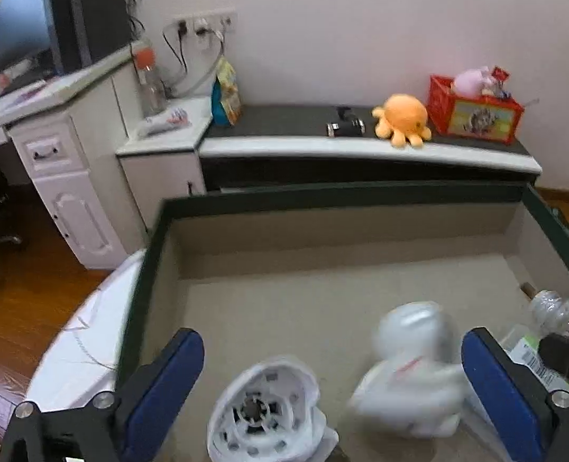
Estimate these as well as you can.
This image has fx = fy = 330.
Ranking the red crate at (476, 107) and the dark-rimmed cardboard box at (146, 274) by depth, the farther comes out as the red crate.
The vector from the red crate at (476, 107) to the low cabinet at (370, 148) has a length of 17.0 inches.
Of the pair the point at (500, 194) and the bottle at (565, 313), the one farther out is the point at (500, 194).
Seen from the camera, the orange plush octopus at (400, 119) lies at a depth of 36.1 inches.
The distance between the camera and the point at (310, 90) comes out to 46.0 inches.
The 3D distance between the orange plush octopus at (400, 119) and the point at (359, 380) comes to 36.2 inches.
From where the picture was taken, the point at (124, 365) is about 5.2 inches away.
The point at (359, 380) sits 6.6 inches from the camera.
